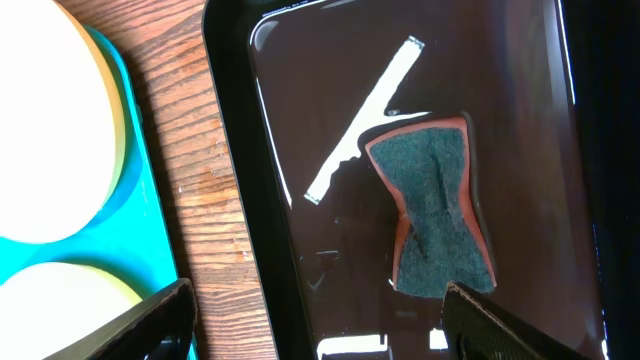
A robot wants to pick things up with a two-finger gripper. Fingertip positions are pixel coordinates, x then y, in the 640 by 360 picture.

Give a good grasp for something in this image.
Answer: [[375, 214], [491, 194]]

